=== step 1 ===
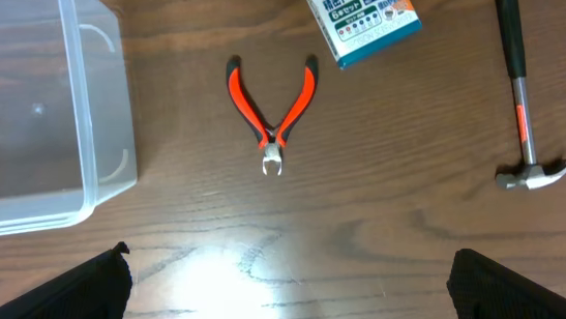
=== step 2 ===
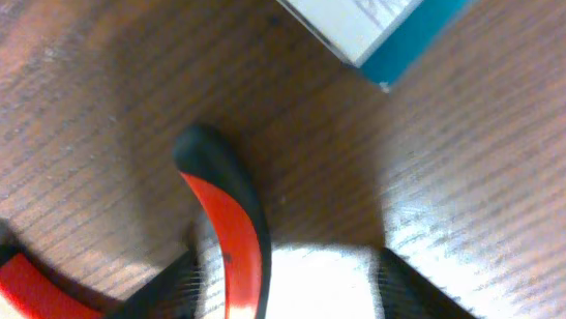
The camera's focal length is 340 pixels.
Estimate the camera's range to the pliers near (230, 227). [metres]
0.08 metres or so.
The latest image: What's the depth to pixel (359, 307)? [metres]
0.10 metres.
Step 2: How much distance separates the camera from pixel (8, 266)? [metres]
Maybe 0.09 metres.
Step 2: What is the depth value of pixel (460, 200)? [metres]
Somewhere near 0.09 metres.
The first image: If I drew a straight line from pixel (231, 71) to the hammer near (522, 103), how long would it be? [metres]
The distance is about 0.27 metres.
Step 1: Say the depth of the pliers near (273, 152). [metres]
Around 0.31 metres.
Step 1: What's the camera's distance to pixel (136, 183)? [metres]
0.32 metres.
